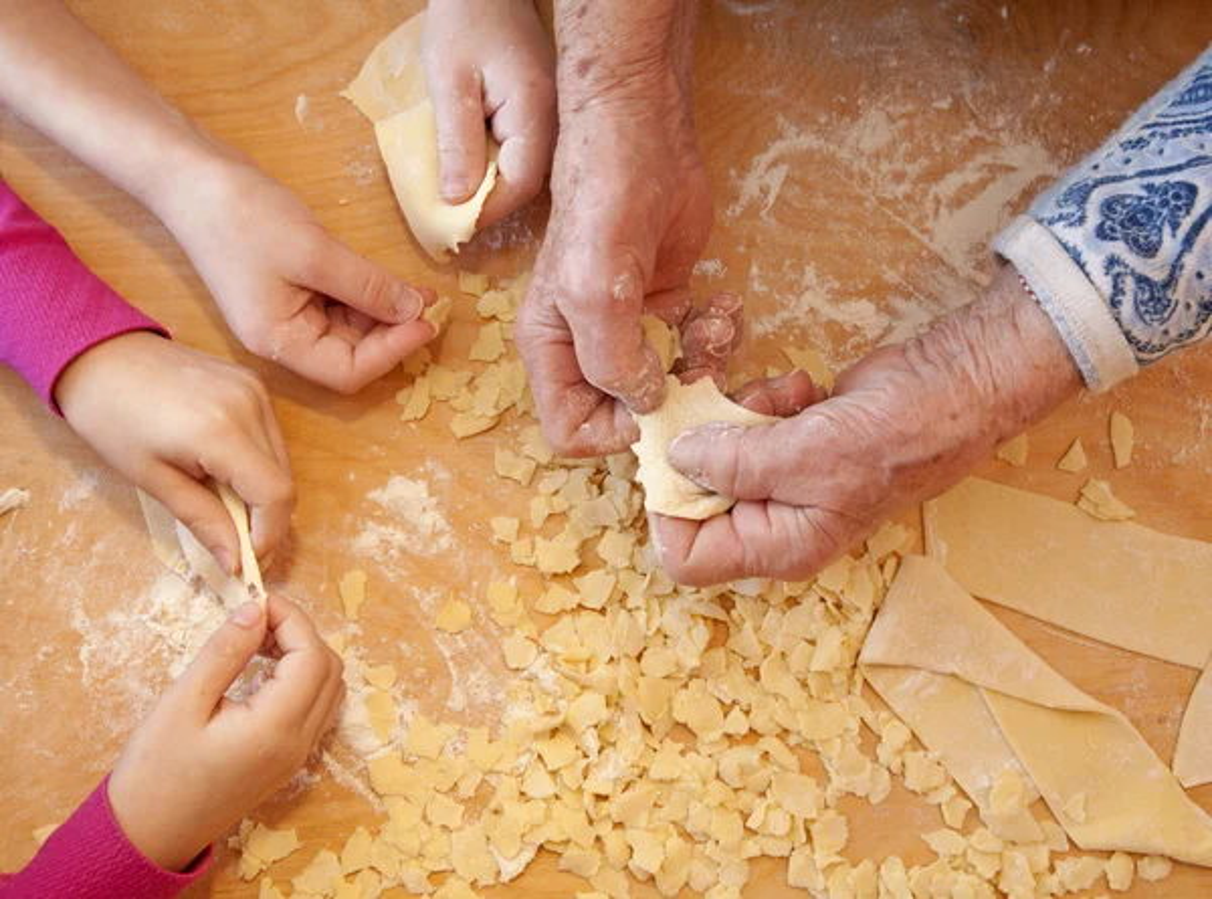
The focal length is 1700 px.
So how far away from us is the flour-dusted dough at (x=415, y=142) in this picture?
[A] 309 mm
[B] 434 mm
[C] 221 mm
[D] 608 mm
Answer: D
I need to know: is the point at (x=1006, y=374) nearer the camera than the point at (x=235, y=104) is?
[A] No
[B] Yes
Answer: B
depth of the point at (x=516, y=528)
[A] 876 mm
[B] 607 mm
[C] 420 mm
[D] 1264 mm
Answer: B
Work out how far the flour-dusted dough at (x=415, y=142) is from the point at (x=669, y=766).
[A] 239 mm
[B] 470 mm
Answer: A
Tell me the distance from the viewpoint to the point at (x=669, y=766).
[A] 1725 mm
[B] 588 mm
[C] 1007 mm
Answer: B
